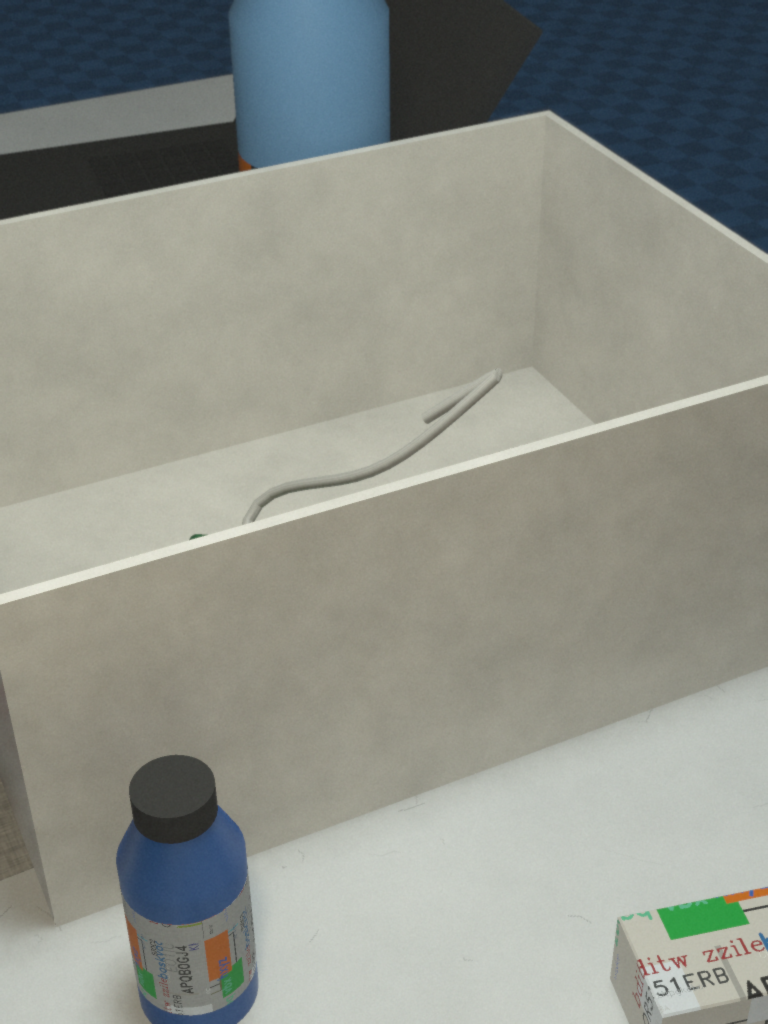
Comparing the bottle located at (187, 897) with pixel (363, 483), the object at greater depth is pixel (363, 483).
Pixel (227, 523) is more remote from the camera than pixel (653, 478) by 204mm.
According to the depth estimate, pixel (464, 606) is 622mm from the camera.
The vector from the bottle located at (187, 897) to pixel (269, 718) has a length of 96mm.
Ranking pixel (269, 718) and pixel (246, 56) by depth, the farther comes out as pixel (246, 56).
